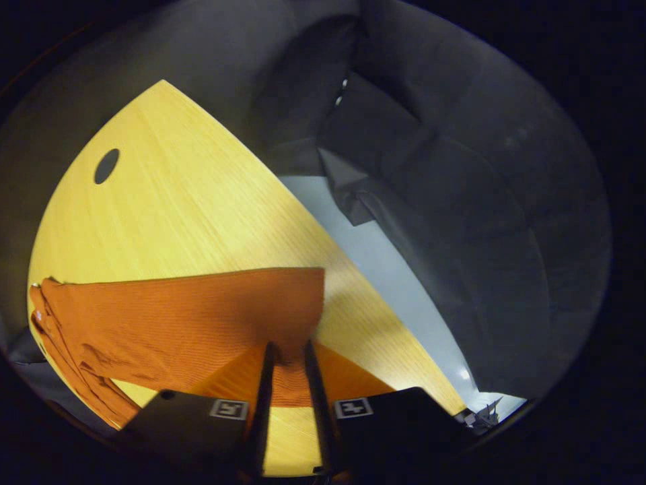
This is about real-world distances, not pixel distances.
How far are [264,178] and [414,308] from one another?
101.5cm

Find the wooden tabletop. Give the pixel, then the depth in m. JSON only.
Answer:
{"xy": [181, 215], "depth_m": 0.129}

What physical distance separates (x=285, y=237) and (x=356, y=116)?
0.597 meters

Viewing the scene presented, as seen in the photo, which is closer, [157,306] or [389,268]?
[157,306]

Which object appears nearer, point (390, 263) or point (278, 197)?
point (278, 197)

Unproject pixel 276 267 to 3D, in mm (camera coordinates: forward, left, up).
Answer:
(126, 28, -17)

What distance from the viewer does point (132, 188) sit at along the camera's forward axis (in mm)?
133

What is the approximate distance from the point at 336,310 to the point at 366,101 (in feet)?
1.859

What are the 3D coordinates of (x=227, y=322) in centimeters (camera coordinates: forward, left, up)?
(12.3, 6.1, -6.1)

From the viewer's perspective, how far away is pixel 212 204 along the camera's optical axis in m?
0.130

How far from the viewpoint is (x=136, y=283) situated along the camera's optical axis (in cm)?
12.4

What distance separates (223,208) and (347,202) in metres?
0.956

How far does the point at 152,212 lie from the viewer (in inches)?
5.13

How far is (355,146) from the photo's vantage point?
0.689 meters

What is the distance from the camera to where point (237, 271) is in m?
0.126

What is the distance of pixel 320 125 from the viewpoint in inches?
27.62

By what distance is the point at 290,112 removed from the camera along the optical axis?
507 mm

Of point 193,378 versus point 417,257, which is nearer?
point 193,378
